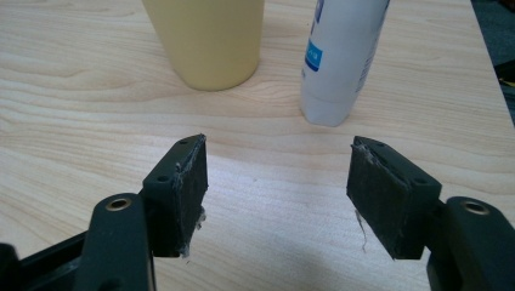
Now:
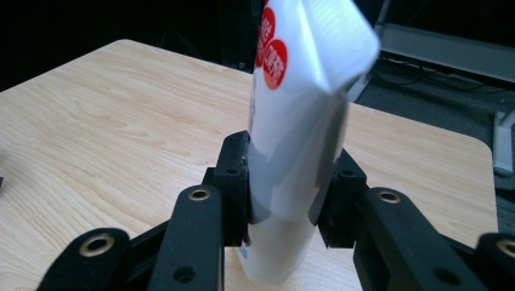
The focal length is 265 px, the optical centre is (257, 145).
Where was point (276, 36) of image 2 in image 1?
moved
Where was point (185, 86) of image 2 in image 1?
out of view
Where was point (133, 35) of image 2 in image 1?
out of view
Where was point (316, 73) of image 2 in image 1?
out of view
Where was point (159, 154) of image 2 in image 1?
[65, 14]
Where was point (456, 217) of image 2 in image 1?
[432, 15]
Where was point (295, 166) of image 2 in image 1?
moved
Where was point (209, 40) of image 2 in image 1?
out of view
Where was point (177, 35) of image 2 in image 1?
out of view
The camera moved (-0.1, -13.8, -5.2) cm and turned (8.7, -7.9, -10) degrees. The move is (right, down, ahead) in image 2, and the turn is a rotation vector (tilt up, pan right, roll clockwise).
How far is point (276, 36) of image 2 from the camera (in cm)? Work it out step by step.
Same point in image 1: it moved, so can't triangulate
Estimated depth ≈ 5.9 cm
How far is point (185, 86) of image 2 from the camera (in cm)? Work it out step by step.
Same point in image 1: out of view, so can't triangulate
Estimated depth ≈ 50.5 cm
